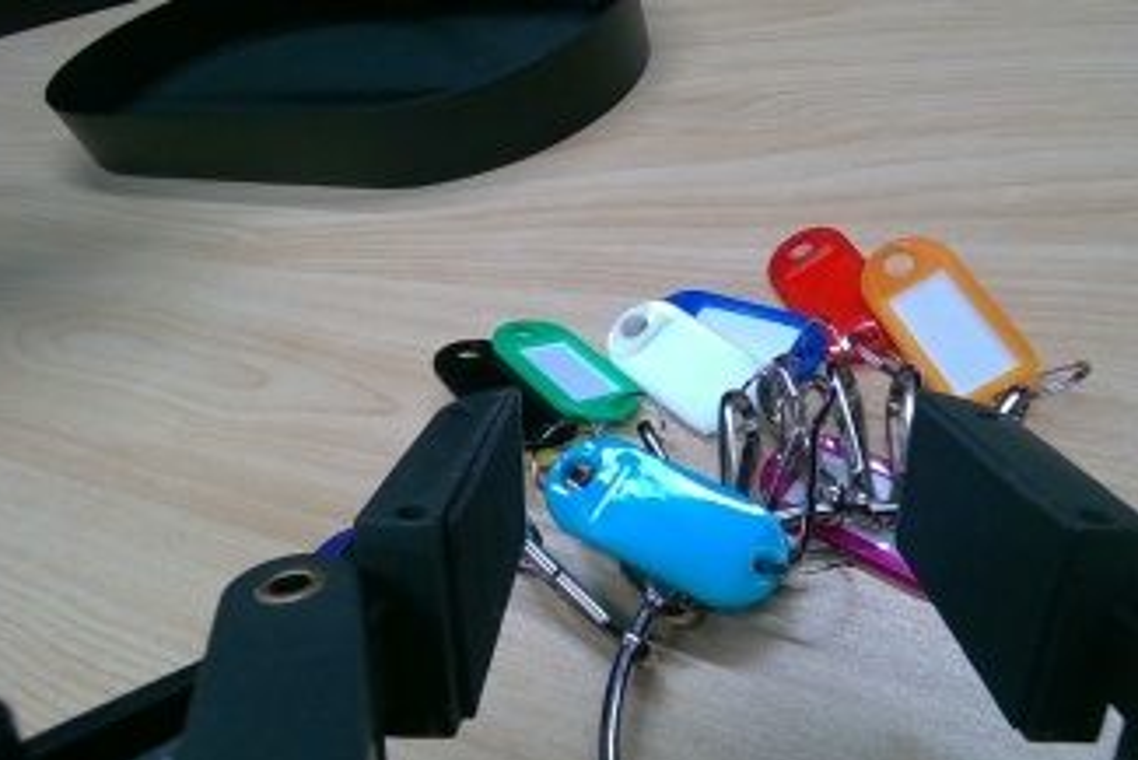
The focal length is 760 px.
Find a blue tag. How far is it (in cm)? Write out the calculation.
Location: (684, 530)
Endpoints: (553, 466), (779, 578)
Apparent size = √((779 - 553)² + (578 - 466)²) = 252 px
Real size ≈ 4.8 cm
Depth = focal length · real size / apparent size = 760 · 4.8 / 252 = 14.5 cm
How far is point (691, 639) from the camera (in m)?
0.142
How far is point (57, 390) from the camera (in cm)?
23.6
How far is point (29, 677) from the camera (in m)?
0.165
